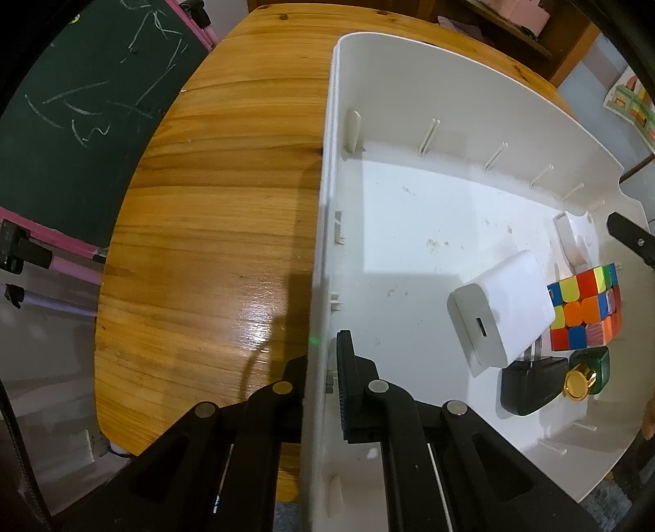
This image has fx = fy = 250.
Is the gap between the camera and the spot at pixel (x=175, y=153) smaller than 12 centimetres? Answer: No
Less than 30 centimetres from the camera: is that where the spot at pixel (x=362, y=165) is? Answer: Yes
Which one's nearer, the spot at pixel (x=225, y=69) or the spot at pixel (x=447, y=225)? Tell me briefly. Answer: The spot at pixel (x=447, y=225) is in front.
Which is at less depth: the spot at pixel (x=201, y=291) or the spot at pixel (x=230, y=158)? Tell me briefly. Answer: The spot at pixel (x=201, y=291), I think.
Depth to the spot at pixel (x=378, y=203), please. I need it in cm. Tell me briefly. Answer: It's 15.1 centimetres away.
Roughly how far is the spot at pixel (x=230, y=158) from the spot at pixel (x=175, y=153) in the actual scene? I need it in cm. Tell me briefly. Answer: roughly 5.4 centimetres
